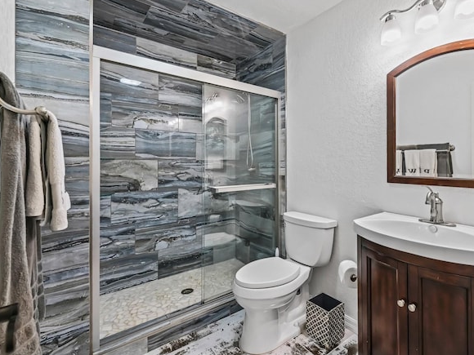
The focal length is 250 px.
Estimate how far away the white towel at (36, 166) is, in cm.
77.8
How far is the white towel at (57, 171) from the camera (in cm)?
83.6
